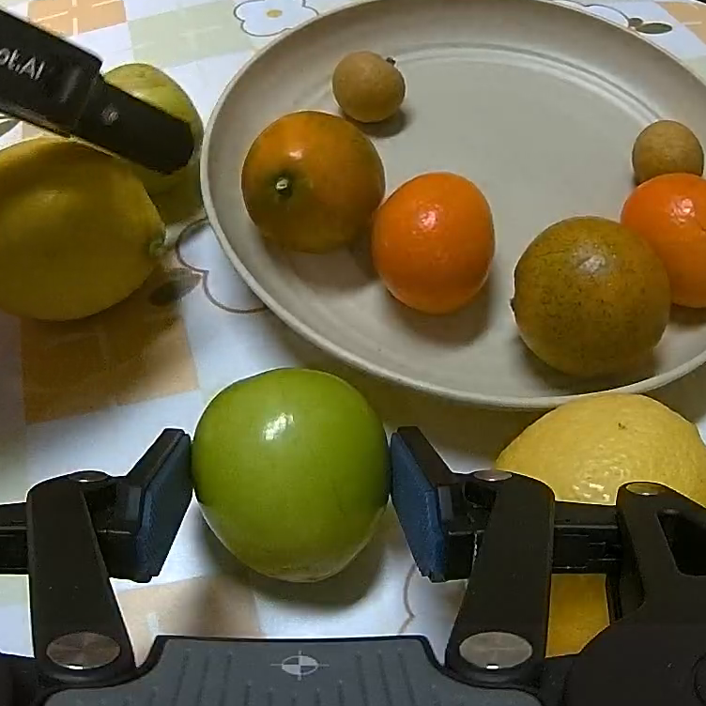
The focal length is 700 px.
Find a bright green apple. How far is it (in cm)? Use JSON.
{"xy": [291, 471], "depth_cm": 12.8}
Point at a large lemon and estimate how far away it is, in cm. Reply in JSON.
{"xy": [61, 237], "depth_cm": 18.9}
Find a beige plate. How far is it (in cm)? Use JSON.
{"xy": [512, 39], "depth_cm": 27.8}
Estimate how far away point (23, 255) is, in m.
0.188
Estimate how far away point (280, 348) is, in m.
0.211
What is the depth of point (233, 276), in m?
0.230
